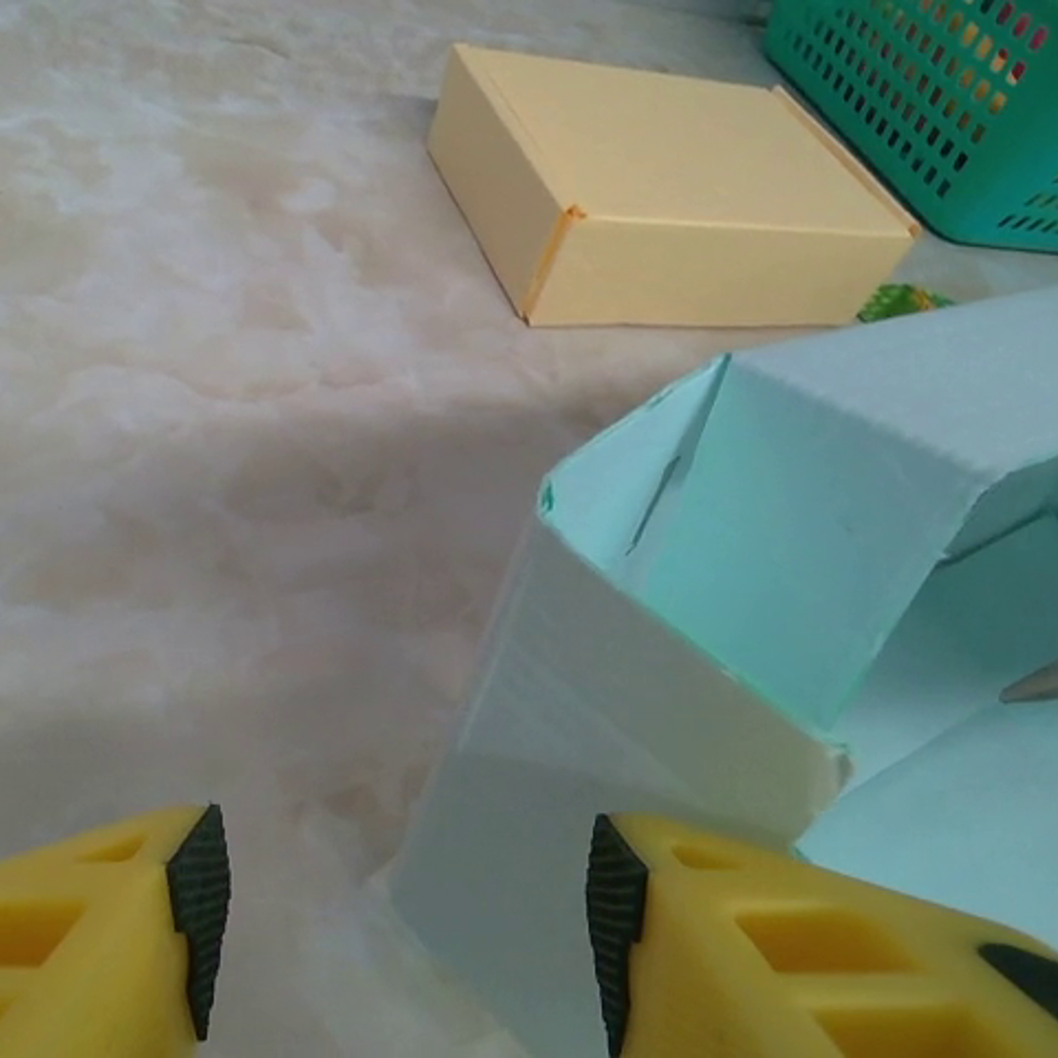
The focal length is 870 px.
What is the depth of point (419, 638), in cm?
20.1
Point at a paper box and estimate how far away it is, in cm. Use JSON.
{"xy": [629, 197], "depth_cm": 27.0}
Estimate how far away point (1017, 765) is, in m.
0.22
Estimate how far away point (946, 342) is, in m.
0.13
